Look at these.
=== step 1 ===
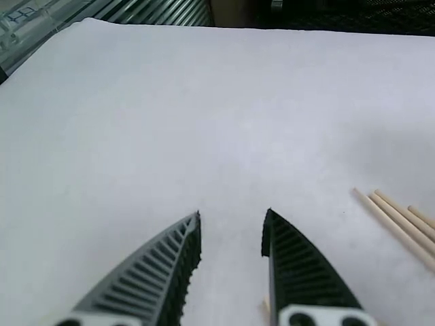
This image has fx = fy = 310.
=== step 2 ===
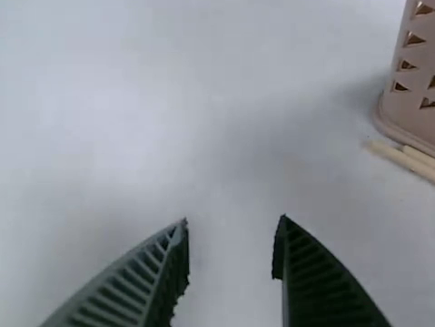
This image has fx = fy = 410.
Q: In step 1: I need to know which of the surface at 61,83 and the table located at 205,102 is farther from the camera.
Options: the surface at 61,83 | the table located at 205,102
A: the surface at 61,83
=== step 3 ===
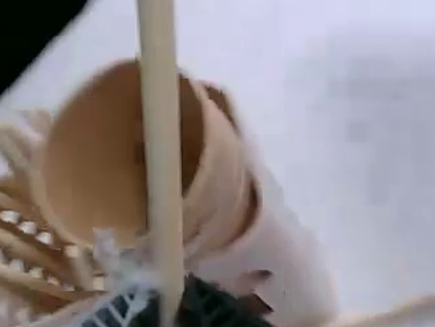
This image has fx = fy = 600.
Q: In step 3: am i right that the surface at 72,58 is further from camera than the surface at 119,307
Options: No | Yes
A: Yes
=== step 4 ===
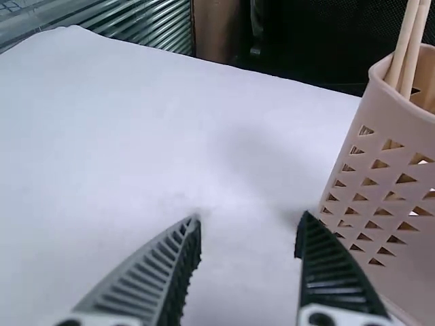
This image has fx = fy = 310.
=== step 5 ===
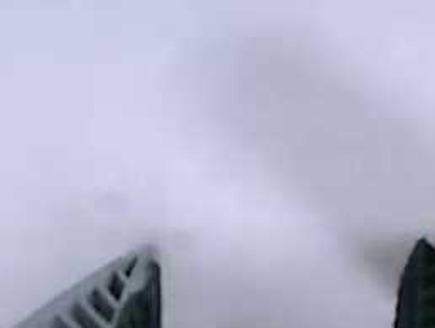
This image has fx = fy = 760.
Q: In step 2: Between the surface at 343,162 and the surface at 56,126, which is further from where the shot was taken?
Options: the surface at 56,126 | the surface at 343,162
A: the surface at 56,126
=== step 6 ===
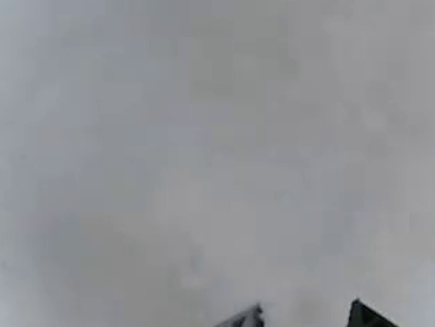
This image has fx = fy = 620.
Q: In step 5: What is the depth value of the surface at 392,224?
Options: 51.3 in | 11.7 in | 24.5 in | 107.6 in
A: 11.7 in
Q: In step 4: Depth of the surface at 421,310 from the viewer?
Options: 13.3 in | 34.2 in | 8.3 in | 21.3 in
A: 8.3 in
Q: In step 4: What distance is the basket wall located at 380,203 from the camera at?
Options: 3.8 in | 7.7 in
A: 7.7 in
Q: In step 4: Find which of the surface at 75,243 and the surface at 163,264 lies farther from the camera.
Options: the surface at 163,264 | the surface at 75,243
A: the surface at 75,243
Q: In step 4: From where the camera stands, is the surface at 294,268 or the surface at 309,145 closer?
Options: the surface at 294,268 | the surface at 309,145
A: the surface at 294,268
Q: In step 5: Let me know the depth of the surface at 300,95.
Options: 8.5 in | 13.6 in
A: 13.6 in
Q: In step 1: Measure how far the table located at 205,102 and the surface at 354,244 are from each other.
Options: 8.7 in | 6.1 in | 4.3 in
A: 8.7 in
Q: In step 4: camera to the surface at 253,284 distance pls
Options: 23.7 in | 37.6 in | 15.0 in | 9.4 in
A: 9.4 in
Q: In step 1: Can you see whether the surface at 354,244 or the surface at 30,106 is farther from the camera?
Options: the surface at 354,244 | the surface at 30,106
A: the surface at 30,106
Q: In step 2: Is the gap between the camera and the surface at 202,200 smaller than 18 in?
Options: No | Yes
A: Yes
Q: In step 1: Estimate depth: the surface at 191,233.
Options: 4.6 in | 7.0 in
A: 4.6 in
